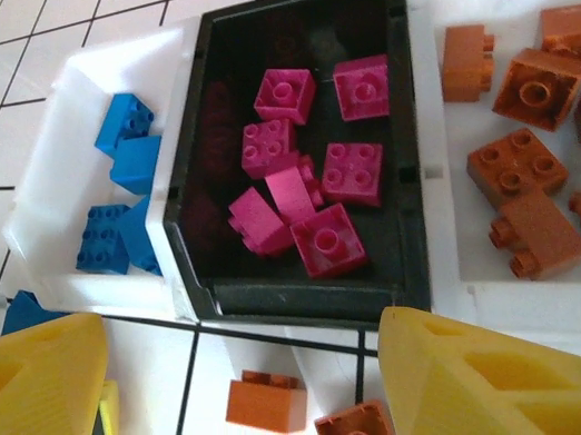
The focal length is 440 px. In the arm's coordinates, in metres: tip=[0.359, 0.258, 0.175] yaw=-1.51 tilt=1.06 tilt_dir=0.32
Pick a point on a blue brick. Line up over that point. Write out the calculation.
Blue brick: at (137, 154)
Spot straight below the gripper: (376, 390)
Gap right in the image ≈ -0.132 m
Gap up in the image ≈ 0.156 m
Image right, in the arm's axes = (cos(yaw), sin(yaw)) = (cos(-1.51), sin(-1.51)) = (0.061, -0.998)
Image up, in the arm's axes = (-sin(yaw), cos(yaw)) = (0.998, 0.061)
Move = gap right × image right + gap up × image up = -0.132 × (0.061, -0.998) + 0.156 × (0.998, 0.061) = (0.148, 0.141) m
New position = tip + move = (0.359, 0.258) + (0.148, 0.141) = (0.507, 0.399) m
Length of the move = √(0.148² + 0.141²) = 0.204 m
Lined up before the move (within 0.02 m)? 0.204 ≥ 0.02, so no
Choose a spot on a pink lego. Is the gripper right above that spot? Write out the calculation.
Pink lego: at (327, 243)
Spot straight below the gripper: (376, 390)
Gap right in the image ≈ -0.009 m
Gap up in the image ≈ 0.073 m
Image right, in the arm's axes = (cos(yaw), sin(yaw)) = (cos(-1.51), sin(-1.51)) = (0.061, -0.998)
Image up, in the arm's axes = (-sin(yaw), cos(yaw)) = (0.998, 0.061)
Move = gap right × image right + gap up × image up = -0.009 × (0.061, -0.998) + 0.073 × (0.998, 0.061) = (0.072, 0.013) m
New position = tip + move = (0.359, 0.258) + (0.072, 0.013) = (0.431, 0.271) m
Length of the move = √(0.072² + 0.013²) = 0.073 m
Lined up (within 0.02 m)? 0.073 ≥ 0.02, so no
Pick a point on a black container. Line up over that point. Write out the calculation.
Black container: at (347, 18)
Spot straight below the gripper: (376, 390)
Gap right in the image ≈ 0.029 m, ignoring height (the point only appears left of the landing spot because of the viewpoint)
Gap up in the image ≈ 0.188 m
Image right, in the arm's axes = (cos(yaw), sin(yaw)) = (cos(-1.51), sin(-1.51)) = (0.061, -0.998)
Image up, in the arm's axes = (-sin(yaw), cos(yaw)) = (0.998, 0.061)
Move = gap right × image right + gap up × image up = 0.029 × (0.061, -0.998) + 0.188 × (0.998, 0.061) = (0.189, -0.017) m
New position = tip + move = (0.359, 0.258) + (0.189, -0.017) = (0.548, 0.241) m
Length of the move = √(0.189² + (-0.017)²) = 0.190 m
Lined up before the move (within 0.02 m)? 0.190 ≥ 0.02, so no
